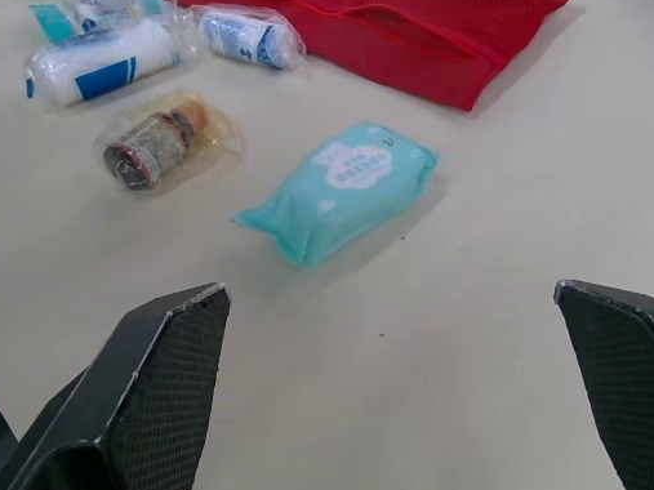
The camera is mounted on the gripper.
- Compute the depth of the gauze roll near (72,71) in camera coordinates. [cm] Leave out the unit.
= 30.0
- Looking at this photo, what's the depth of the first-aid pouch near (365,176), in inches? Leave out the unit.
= 8.9
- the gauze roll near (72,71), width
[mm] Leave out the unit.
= 38
